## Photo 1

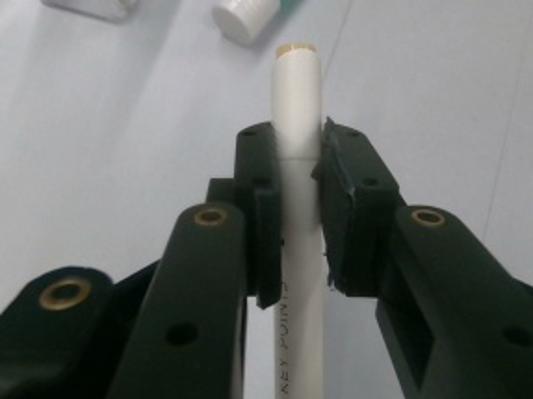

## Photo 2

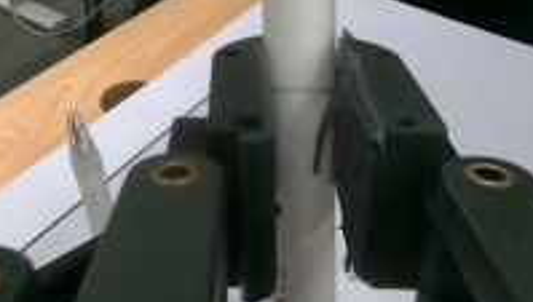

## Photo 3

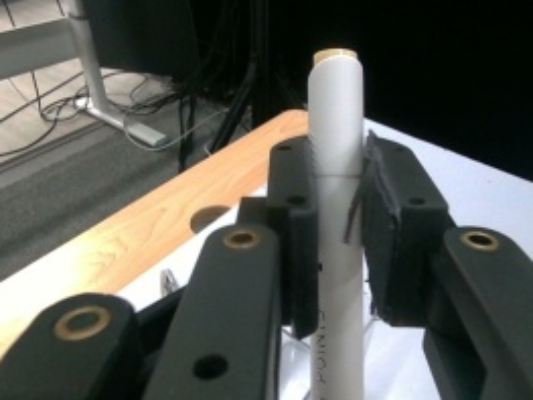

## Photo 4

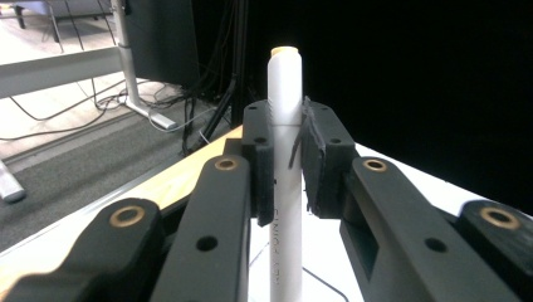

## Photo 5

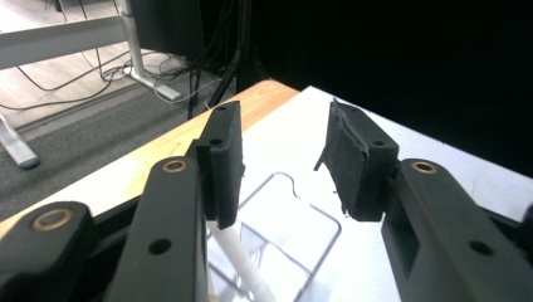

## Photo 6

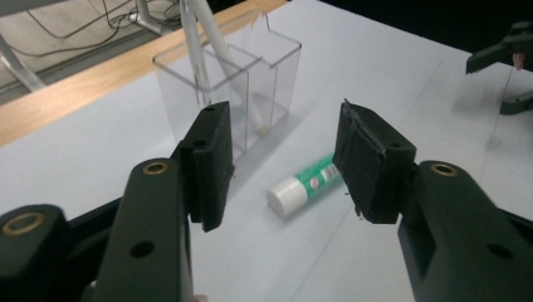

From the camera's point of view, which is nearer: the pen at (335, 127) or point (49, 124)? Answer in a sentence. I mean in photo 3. The pen at (335, 127) is nearer the lens.
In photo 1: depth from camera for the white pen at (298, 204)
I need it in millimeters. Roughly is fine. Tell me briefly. About 103 millimeters from the camera.
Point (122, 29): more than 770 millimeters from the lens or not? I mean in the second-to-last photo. Yes
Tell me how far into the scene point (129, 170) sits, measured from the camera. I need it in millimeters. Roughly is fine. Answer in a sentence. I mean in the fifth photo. It's roughly 350 millimeters from the lens.
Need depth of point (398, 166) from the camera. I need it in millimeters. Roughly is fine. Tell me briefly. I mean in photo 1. Roughly 191 millimeters.
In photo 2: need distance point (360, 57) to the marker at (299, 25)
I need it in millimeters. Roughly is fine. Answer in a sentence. It comes to 12 millimeters.
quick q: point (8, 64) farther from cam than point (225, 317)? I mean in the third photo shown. Yes
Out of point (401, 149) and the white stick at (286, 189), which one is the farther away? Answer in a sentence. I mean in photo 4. My answer is point (401, 149).
